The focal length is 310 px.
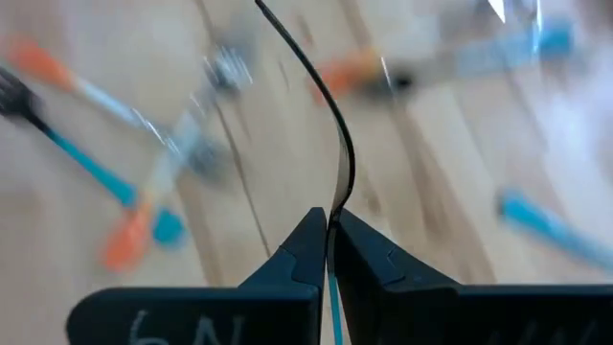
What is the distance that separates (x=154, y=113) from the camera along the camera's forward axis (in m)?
0.227

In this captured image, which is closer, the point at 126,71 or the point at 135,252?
the point at 135,252

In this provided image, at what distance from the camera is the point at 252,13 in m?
0.246

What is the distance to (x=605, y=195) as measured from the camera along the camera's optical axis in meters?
0.237

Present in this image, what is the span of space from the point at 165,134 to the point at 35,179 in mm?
92

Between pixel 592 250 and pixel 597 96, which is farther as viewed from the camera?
pixel 597 96

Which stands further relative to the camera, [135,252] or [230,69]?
[230,69]

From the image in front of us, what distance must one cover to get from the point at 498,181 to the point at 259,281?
23.3cm

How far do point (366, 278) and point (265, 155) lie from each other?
166 mm

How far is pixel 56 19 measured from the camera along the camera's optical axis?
0.234m

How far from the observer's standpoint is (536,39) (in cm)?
25.6

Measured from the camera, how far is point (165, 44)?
237 millimetres

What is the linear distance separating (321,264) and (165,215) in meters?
0.177

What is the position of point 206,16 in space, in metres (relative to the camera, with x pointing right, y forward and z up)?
(-0.077, 0.243, 0.119)

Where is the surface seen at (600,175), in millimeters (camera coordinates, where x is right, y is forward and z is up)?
(229, 239, -5)

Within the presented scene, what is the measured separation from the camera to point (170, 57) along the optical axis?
0.771ft

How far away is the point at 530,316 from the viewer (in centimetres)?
3.5
